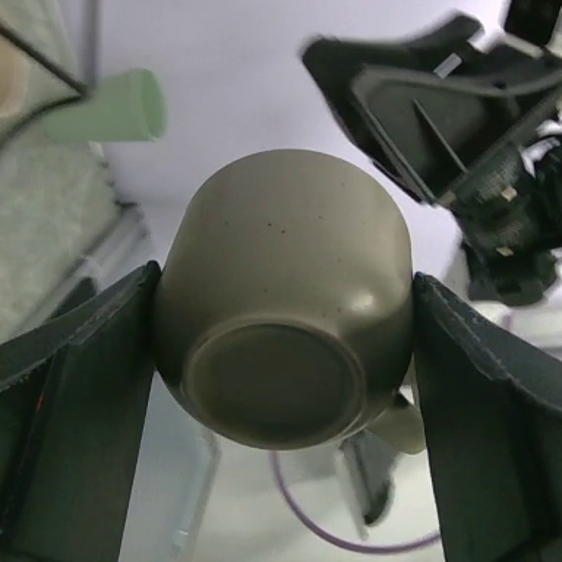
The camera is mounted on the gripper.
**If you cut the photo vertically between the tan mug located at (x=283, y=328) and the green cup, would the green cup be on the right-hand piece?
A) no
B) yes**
A) no

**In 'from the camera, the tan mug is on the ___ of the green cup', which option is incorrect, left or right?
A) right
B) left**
B) left

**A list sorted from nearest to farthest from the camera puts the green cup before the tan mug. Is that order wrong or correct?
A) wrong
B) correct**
A) wrong

